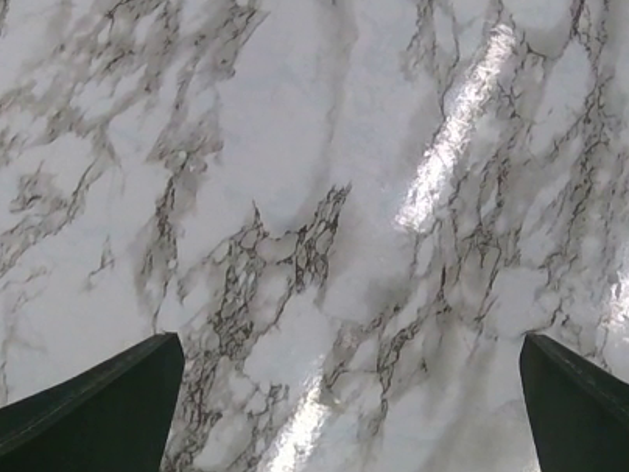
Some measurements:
**Question:** Depth reading at the point at (466, 424)?
A. 666 mm
B. 335 mm
**Answer:** B

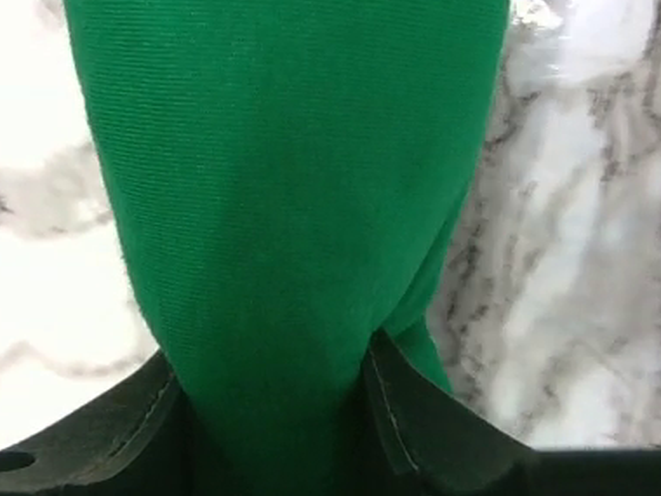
**Question:** Depth reading at the point at (583, 120)?
A. 84 mm
B. 154 mm
C. 514 mm
D. 281 mm
**Answer:** B

